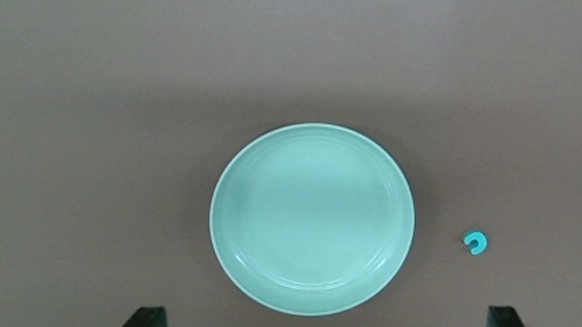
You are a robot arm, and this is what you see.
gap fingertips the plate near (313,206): 383 mm
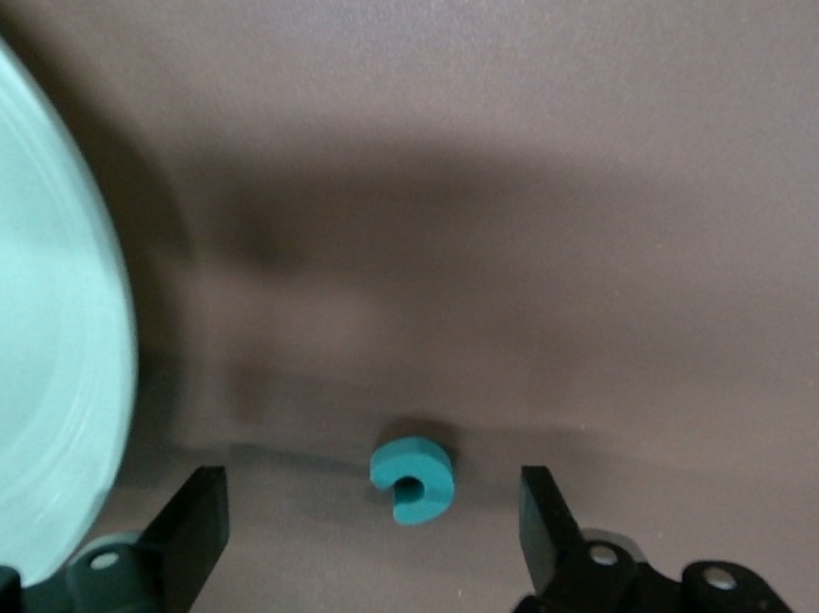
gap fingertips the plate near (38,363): 96 mm
